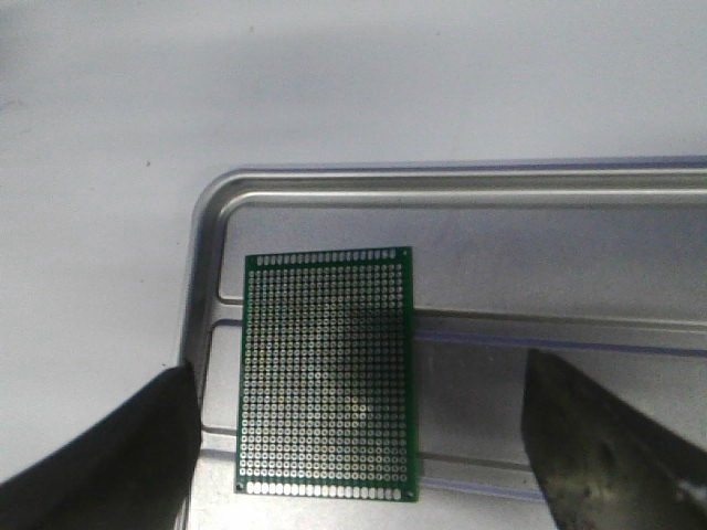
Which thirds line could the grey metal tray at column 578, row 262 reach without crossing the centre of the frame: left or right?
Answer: right
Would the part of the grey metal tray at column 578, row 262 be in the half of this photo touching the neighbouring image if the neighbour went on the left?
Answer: no
